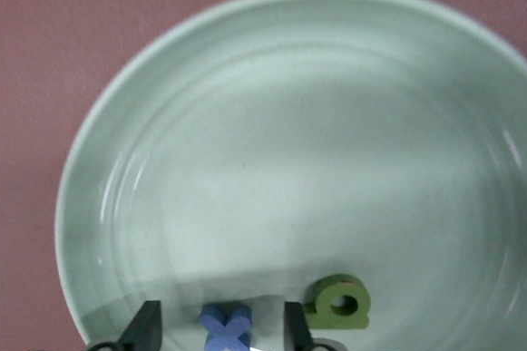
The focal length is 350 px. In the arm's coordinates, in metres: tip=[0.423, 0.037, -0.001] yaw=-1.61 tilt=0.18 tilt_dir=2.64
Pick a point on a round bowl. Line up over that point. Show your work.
Round bowl: at (313, 186)
Going straight down, the gripper lands at: (221, 331)
Error right in the picture: about 0.041 m
Error up in the picture: about 0.069 m
Picture right, in the arm's axes = (cos(yaw), sin(yaw)) = (cos(-1.61), sin(-1.61)) = (-0.039, -0.999)
Picture up, in the arm's axes = (-sin(yaw), cos(yaw)) = (0.999, -0.039)
Move = error right * picture right + error up * picture up = 0.041 * (-0.039, -0.999) + 0.069 * (0.999, -0.039) = (0.067, -0.044) m
Goal = tip + move = (0.423, 0.037) + (0.067, -0.044) = (0.490, -0.007) m
Length of the move = sqrt(0.067^2 + (-0.044)^2) = 0.080 m
Lined up before moving (within 0.02 m)? 0.080 >= 0.02, so no
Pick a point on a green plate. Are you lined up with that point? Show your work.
Green plate: at (131, 159)
Going straight down, the gripper lands at: (221, 331)
Error right in the picture: about -0.033 m
Error up in the picture: about 0.082 m
Picture right, in the arm's axes = (cos(yaw), sin(yaw)) = (cos(-1.61), sin(-1.61)) = (-0.039, -0.999)
Picture up, in the arm's axes = (-sin(yaw), cos(yaw)) = (0.999, -0.039)
Move = error right * picture right + error up * picture up = -0.033 * (-0.039, -0.999) + 0.082 * (0.999, -0.039) = (0.083, 0.030) m
Goal = tip + move = (0.423, 0.037) + (0.083, 0.030) = (0.506, 0.067) m
Length of the move = sqrt(0.083^2 + 0.030^2) = 0.088 m
Lined up (within 0.02 m)? 0.088 >= 0.02, so no
